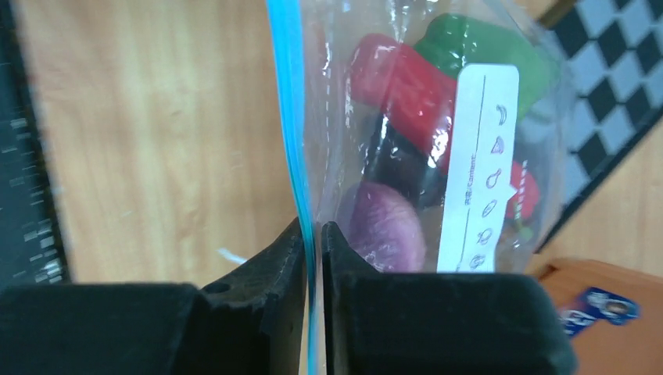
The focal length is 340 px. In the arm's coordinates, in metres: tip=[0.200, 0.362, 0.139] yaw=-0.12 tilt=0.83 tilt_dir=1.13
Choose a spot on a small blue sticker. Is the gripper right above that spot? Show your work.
Small blue sticker: at (597, 305)
Where the gripper would land: (271, 194)
Offset right in the image ≈ 0.255 m
Offset up in the image ≈ -0.094 m
Image right, in the arm's axes = (cos(yaw), sin(yaw)) = (cos(-0.12), sin(-0.12)) = (0.993, -0.120)
Image up, in the arm's axes = (-sin(yaw), cos(yaw)) = (0.120, 0.993)
Move = offset right · image right + offset up · image up = 0.255 · (0.993, -0.120) + (-0.094) · (0.120, 0.993) = (0.242, -0.124) m
Target = tip + move = (0.200, 0.362) + (0.242, -0.124) = (0.442, 0.238) m
Length of the move = √(0.242² + (-0.124)²) = 0.272 m
Lined up (within 0.02 m)? 0.272 ≥ 0.02, so no
